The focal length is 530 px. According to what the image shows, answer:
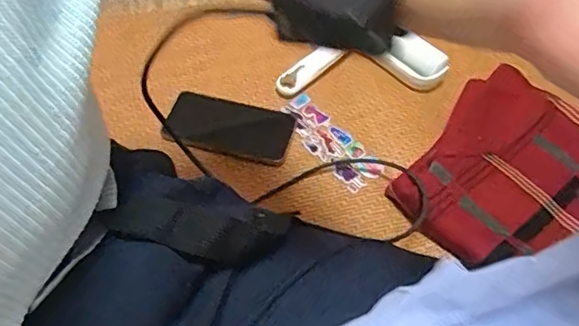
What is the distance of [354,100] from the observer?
70.5 cm

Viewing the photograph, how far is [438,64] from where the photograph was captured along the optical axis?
69.8 centimetres

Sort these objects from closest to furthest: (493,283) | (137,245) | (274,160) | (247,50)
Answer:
(493,283) → (137,245) → (274,160) → (247,50)

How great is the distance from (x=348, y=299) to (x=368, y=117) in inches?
14.18

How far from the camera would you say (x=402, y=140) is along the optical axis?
66.5 cm

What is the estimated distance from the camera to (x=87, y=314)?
0.331 meters

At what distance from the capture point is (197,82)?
70.9 cm

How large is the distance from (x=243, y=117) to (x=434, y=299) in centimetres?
42.9

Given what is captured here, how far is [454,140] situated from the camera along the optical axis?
62.5 centimetres

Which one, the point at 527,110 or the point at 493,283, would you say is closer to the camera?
the point at 493,283

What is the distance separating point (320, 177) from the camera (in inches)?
24.74

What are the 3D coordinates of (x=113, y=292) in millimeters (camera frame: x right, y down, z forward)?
(-111, 82, 328)

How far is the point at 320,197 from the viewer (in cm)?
62.5

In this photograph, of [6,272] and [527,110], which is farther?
[527,110]

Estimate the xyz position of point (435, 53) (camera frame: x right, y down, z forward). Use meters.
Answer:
(0.190, -0.143, 0.701)

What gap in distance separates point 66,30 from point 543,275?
0.795 feet

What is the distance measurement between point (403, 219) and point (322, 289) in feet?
0.815

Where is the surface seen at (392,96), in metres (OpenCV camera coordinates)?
(0.136, -0.088, 0.709)

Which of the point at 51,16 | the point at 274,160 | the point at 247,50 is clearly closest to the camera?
the point at 51,16

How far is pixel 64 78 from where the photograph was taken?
0.690 feet

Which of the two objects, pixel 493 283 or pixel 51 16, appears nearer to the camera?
pixel 51 16

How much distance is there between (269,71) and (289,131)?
105 millimetres

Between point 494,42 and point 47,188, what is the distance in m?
0.197
